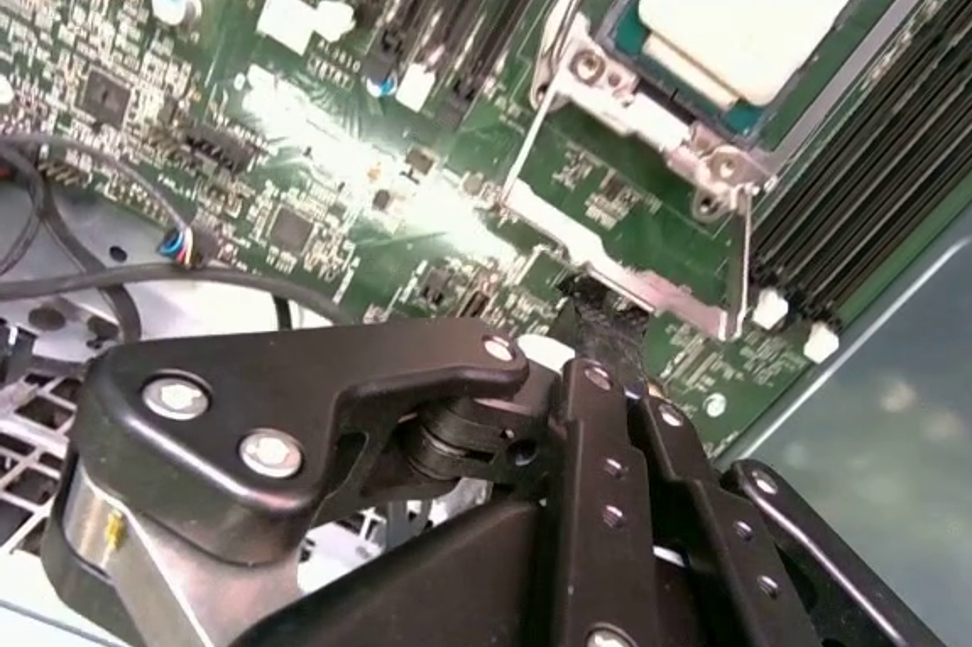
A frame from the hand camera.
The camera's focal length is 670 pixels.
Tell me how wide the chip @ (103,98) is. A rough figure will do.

12 mm

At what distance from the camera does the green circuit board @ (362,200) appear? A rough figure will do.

197 mm

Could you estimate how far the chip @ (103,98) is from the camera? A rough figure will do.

184 mm

